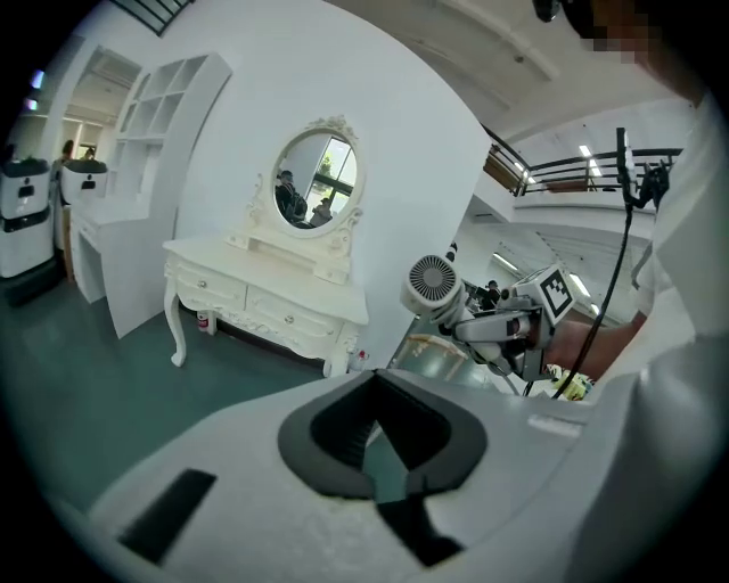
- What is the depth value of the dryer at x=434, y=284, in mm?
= 202
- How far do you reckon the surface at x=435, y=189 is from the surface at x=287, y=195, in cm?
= 86.3
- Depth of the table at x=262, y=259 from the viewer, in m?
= 0.801
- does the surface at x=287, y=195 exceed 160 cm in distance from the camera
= Nope
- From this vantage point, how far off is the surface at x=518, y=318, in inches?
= 7.0
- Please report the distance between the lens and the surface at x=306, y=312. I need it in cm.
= 64.1
